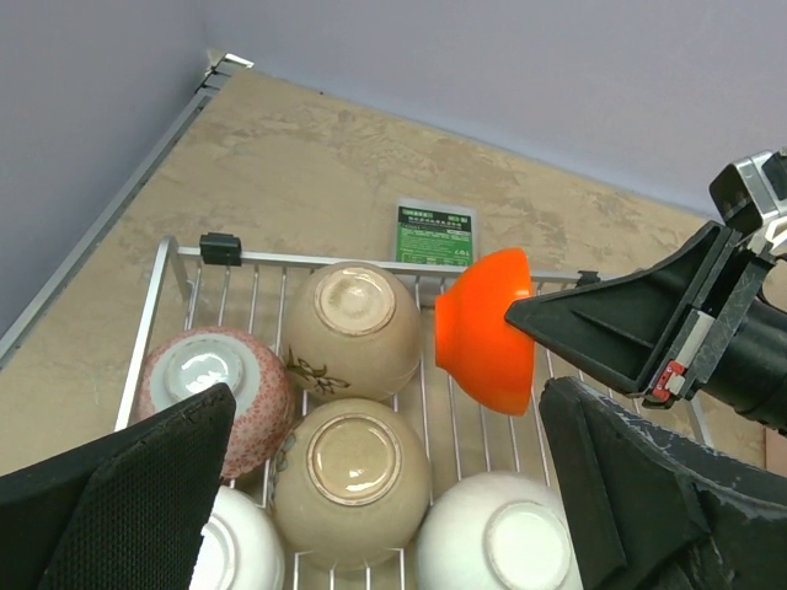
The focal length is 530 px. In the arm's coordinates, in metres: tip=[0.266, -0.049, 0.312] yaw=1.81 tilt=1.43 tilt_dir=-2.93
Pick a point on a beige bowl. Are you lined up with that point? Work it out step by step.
Beige bowl: at (349, 492)
Where the gripper would land if it went straight down: (344, 530)
Offset right in the image ≈ 0.001 m
Offset up in the image ≈ 0.019 m
Image right, in the arm's axes = (cos(yaw), sin(yaw)) = (cos(1.81), sin(1.81)) = (-0.237, 0.972)
Image up, in the arm's axes = (-sin(yaw), cos(yaw)) = (-0.972, -0.237)
Move = offset right × image right + offset up × image up = 0.001 × (-0.237, 0.972) + 0.019 × (-0.972, -0.237) = (-0.019, -0.004) m
Target = tip + move = (0.266, -0.049) + (-0.019, -0.004) = (0.247, -0.053) m
Distance to move = √((-0.019)² + (-0.004)²) = 0.019 m
Lined up (within 0.02 m)? 0.019 < 0.02, so yes
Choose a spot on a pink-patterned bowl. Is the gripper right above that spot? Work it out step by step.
Pink-patterned bowl: at (212, 355)
Where the gripper would land if it went straight down: (344, 530)
Offset right in the image ≈ -0.097 m
Offset up in the image ≈ 0.103 m
Image right, in the arm's axes = (cos(yaw), sin(yaw)) = (cos(1.81), sin(1.81)) = (-0.237, 0.972)
Image up, in the arm's axes = (-sin(yaw), cos(yaw)) = (-0.972, -0.237)
Move = offset right × image right + offset up × image up = -0.097 × (-0.237, 0.972) + 0.103 × (-0.972, -0.237) = (-0.077, -0.119) m
Target = tip + move = (0.266, -0.049) + (-0.077, -0.119) = (0.189, -0.168) m
Distance to move = √((-0.077)² + (-0.119)²) = 0.142 m
Lined up (within 0.02 m)? 0.142 ≥ 0.02, so no
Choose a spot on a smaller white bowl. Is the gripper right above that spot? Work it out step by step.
Smaller white bowl: at (494, 543)
Where the gripper would land if it went straight down: (344, 530)
Offset right in the image ≈ 0.088 m
Offset up in the image ≈ -0.007 m
Image right, in the arm's axes = (cos(yaw), sin(yaw)) = (cos(1.81), sin(1.81)) = (-0.237, 0.972)
Image up, in the arm's axes = (-sin(yaw), cos(yaw)) = (-0.972, -0.237)
Move = offset right × image right + offset up × image up = 0.088 × (-0.237, 0.972) + (-0.007) × (-0.972, -0.237) = (-0.014, 0.087) m
Target = tip + move = (0.266, -0.049) + (-0.014, 0.087) = (0.252, 0.038) m
Distance to move = √((-0.014)² + 0.087²) = 0.088 m
Lined up (within 0.02 m)? 0.088 ≥ 0.02, so no
